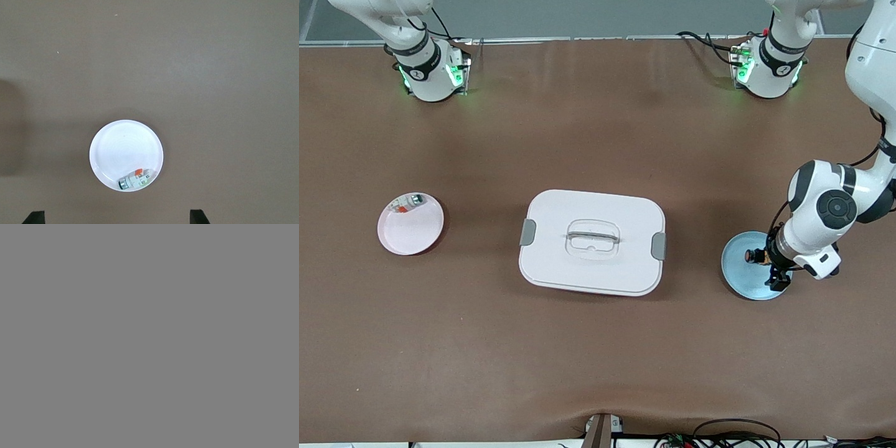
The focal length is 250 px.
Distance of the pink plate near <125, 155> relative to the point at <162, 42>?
Somewhere around 0.291 m.
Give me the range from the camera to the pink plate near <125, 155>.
Roughly 0.618 m from the viewpoint.
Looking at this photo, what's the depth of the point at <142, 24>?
0.595 m, roughly.
